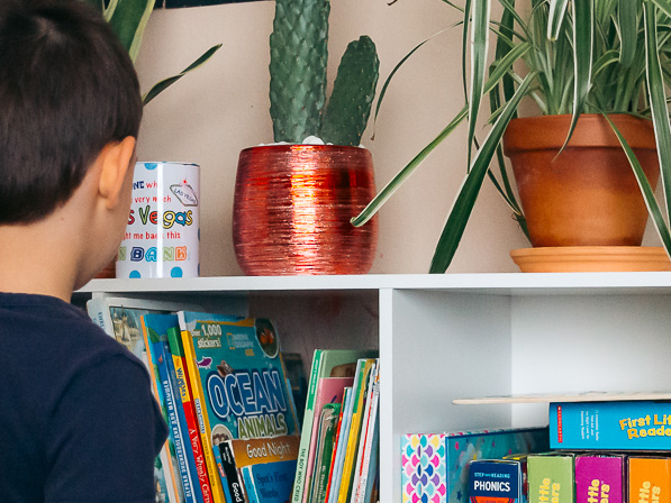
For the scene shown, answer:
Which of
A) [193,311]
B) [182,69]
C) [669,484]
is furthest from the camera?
[182,69]

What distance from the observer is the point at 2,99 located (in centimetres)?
79

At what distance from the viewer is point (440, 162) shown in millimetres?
1600

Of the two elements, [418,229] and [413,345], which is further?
[418,229]

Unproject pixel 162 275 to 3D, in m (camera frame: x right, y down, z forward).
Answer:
(-0.22, 0.03, 1.43)

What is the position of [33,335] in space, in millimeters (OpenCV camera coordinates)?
(-206, 57, 780)

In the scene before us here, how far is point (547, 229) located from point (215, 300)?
1.58 feet

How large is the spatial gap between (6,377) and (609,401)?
69 centimetres

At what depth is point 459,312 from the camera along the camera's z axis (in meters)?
1.38

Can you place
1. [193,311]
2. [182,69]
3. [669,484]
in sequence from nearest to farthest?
[669,484]
[193,311]
[182,69]

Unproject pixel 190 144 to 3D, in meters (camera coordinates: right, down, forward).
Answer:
(-0.22, -0.16, 1.74)

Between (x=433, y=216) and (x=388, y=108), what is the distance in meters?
0.17

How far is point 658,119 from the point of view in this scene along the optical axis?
110 cm

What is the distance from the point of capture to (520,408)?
1.53 metres

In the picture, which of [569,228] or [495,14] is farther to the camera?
[495,14]

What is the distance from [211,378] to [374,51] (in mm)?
445

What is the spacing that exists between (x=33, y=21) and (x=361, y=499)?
66 centimetres

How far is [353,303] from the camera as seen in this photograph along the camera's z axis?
5.33ft

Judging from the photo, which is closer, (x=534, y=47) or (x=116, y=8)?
(x=534, y=47)

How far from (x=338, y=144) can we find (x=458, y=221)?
0.30 meters

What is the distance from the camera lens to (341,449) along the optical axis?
128cm

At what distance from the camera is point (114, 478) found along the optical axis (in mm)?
754

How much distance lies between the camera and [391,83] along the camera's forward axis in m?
1.62
